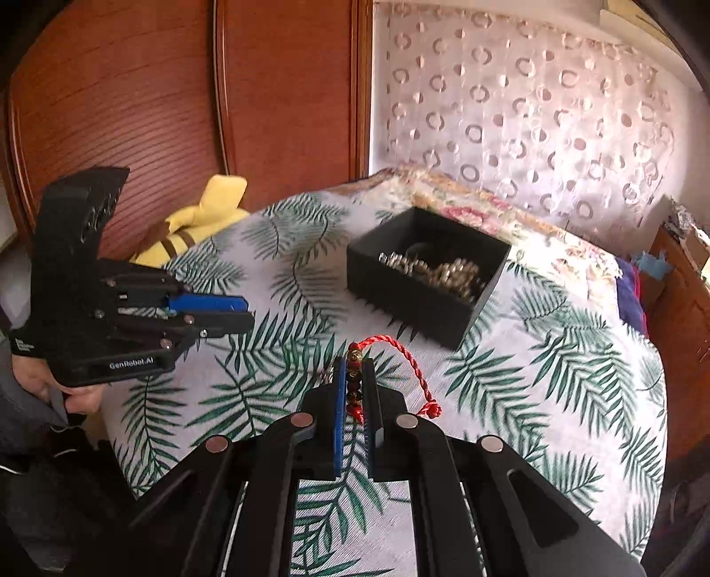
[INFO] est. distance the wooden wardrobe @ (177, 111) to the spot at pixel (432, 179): 1.222 m
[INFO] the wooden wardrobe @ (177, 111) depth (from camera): 0.557 m
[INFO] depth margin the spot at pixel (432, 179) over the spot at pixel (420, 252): 0.987 m
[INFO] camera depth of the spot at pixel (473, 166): 1.753 m
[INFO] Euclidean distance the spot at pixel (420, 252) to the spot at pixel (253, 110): 0.860 m
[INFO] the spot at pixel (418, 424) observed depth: 0.076 m
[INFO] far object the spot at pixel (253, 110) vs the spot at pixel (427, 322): the spot at pixel (253, 110)
